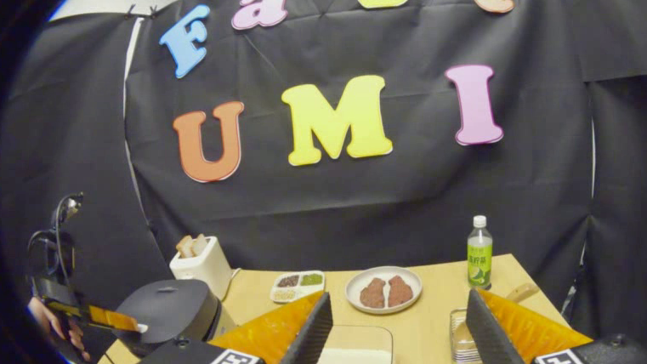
depth order the spot at (x=507, y=349) vs the spot at (x=202, y=304) - farther = spot at (x=202, y=304)
camera depth of the spot at (x=361, y=338) (centimetres) = 41.7
camera-to-spot at (x=209, y=200) distance (centimetres) = 95.8
